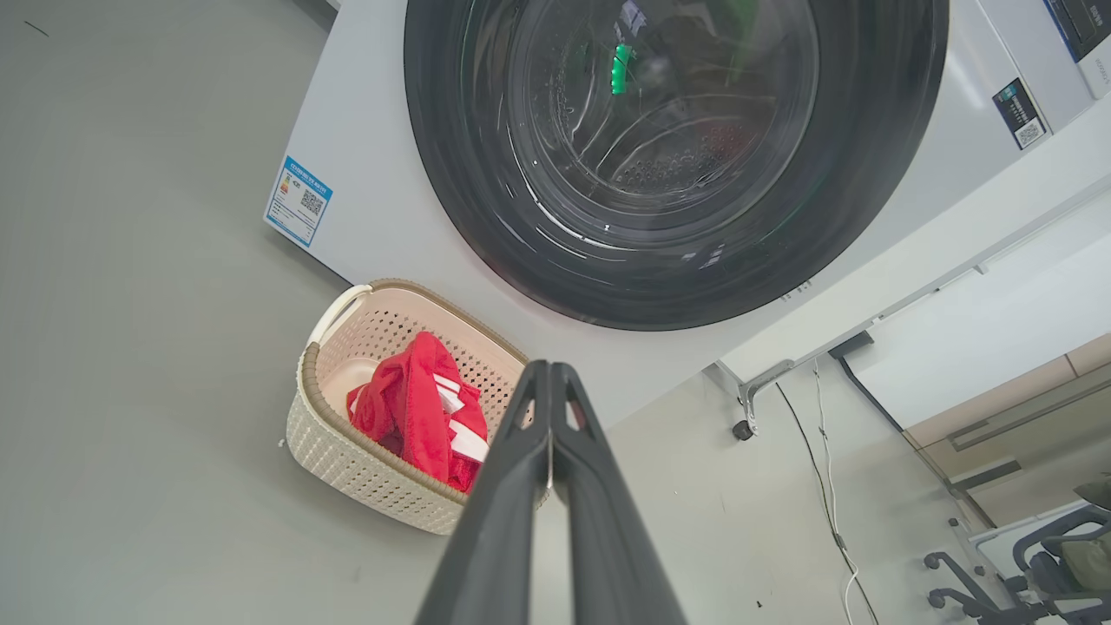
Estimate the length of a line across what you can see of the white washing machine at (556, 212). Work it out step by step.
Physical size: about 79.6 cm
Endpoints: (265, 212), (941, 212)
Size in the image = 941 - 265 = 676 px
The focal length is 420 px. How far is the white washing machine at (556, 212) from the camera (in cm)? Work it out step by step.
Depth = focal length * physical size / size in the image = 420 * 79.6 / 676 = 49.5 cm
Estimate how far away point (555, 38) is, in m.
0.422
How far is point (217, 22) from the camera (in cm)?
79.3
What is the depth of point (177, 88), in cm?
63.4
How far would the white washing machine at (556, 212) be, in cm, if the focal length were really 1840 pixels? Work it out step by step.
Depth = focal length * physical size / size in the image = 1840 * 79.6 / 676 = 216.7 cm
